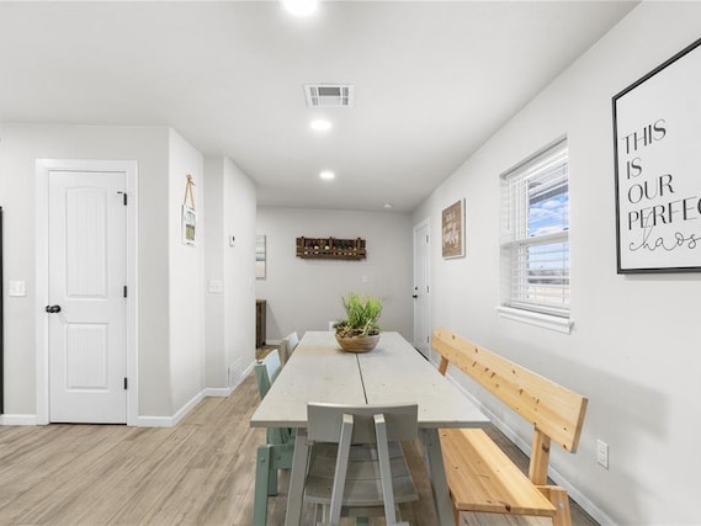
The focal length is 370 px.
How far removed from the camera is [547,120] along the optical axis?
7.25ft

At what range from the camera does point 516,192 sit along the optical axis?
282 centimetres

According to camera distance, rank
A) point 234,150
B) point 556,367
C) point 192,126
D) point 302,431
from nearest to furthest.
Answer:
1. point 302,431
2. point 556,367
3. point 192,126
4. point 234,150

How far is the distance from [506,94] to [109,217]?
3070 millimetres

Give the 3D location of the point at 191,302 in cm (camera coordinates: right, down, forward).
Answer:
(-144, 36, 336)

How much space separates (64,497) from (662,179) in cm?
325

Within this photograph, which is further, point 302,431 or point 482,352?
point 482,352

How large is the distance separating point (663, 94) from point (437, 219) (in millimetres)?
3412

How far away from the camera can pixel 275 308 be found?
643 centimetres

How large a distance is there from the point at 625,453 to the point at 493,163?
85.3 inches

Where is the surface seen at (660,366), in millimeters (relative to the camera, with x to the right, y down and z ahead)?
(1223, 408, 1440)

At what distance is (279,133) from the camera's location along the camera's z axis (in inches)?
117

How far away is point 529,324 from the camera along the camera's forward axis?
2.40m

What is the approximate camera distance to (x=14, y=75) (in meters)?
2.19

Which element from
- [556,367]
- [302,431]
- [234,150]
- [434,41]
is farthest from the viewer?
[234,150]

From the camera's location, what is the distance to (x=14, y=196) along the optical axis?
2968mm

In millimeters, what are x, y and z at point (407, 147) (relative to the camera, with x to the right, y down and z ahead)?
(504, -1025, 3262)

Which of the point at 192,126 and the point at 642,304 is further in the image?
the point at 192,126

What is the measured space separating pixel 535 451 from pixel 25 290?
12.1 ft

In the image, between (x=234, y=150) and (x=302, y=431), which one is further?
(x=234, y=150)

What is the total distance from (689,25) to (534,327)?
163cm

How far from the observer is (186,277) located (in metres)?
3.28

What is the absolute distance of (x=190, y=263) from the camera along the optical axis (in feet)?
11.0
